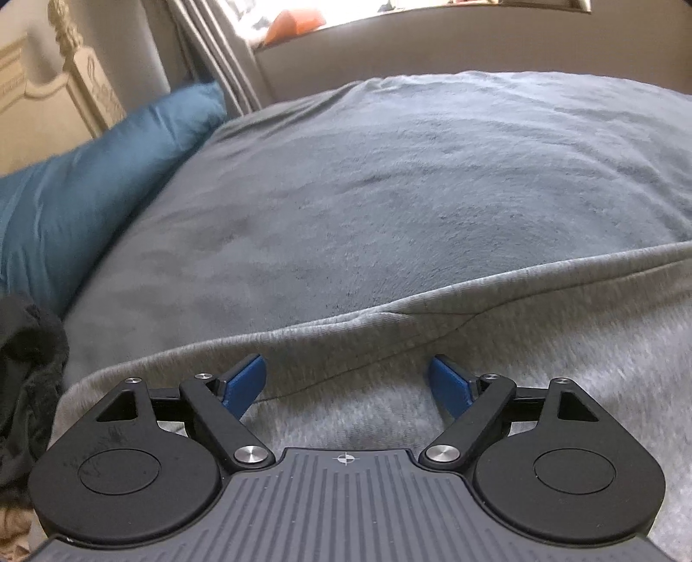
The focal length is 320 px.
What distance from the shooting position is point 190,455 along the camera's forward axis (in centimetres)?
5.8

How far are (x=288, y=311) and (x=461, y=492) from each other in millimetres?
162

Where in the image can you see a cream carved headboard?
(56, 95)

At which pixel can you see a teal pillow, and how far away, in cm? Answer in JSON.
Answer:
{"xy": [87, 194], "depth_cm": 35.3}

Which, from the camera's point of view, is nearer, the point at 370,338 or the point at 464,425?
the point at 464,425

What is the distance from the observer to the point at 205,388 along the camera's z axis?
89 millimetres

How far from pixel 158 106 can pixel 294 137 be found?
0.397 metres

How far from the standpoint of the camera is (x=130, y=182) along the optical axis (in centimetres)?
42.6

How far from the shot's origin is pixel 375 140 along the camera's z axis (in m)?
0.350

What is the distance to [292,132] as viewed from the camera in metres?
0.458

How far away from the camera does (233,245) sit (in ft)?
0.933

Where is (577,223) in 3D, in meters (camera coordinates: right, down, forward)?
(0.156, -0.042, 0.179)

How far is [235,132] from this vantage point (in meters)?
0.573

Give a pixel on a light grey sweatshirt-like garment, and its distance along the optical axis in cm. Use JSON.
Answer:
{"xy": [540, 328], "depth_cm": 13.8}

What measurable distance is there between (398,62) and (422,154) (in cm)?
102.9

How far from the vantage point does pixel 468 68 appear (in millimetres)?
961

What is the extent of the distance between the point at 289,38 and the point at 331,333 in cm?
139.2

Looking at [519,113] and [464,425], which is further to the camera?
[519,113]

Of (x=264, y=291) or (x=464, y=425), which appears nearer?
(x=464, y=425)

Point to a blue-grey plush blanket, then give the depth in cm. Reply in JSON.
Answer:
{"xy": [411, 181], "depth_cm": 26.5}

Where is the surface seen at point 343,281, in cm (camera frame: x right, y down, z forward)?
(-0.3, -0.2, 20.0)
